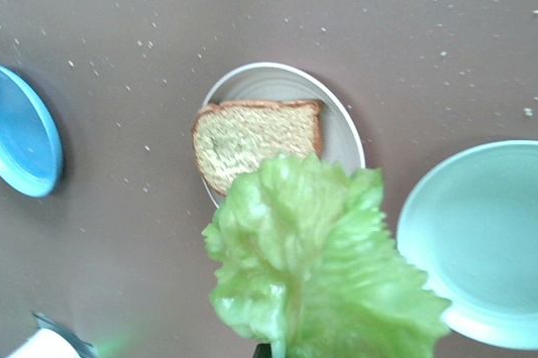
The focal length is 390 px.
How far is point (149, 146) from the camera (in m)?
0.502
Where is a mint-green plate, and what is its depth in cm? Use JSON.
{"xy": [518, 227], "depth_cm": 34.5}
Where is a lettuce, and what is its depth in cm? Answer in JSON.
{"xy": [316, 282], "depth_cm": 13.3}
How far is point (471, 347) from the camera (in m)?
0.420
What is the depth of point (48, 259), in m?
0.733
